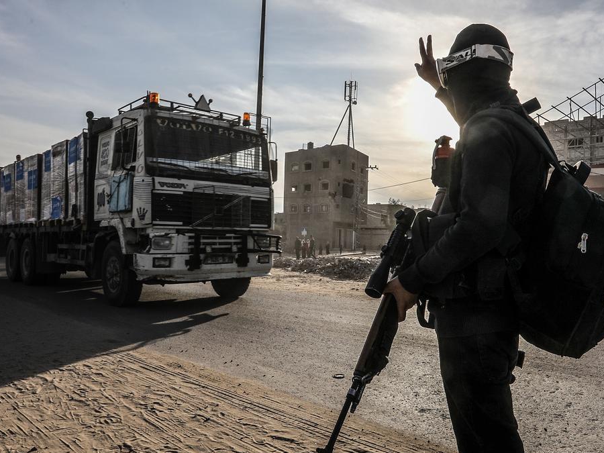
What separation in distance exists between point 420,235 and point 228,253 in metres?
6.58

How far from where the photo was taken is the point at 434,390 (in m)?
3.73

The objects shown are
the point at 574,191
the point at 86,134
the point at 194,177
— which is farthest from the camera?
the point at 86,134

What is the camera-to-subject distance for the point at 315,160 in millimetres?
50362

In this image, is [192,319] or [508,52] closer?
[508,52]

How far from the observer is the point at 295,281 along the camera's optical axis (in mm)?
13756

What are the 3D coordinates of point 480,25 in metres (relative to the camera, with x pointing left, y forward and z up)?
(-0.72, 1.81, 0.80)

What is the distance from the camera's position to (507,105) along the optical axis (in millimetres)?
1712

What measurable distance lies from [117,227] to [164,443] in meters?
5.86

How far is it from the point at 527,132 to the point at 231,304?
754 centimetres

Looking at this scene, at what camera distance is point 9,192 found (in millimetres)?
13888

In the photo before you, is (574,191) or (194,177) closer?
(574,191)

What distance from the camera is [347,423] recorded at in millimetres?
3084

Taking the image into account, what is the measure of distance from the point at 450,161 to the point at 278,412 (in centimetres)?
226

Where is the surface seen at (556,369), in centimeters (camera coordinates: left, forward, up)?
(-238, 419, -134)

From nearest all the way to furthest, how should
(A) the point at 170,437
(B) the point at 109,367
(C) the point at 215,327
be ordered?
(A) the point at 170,437 → (B) the point at 109,367 → (C) the point at 215,327

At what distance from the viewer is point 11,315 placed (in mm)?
7359

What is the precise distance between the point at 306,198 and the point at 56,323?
144 ft

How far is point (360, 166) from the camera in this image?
51636 millimetres

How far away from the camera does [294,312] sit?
7.61 metres

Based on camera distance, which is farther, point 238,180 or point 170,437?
point 238,180

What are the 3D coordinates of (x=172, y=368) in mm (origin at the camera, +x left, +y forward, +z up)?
(1181, 4334, -1301)

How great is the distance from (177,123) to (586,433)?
7191 millimetres
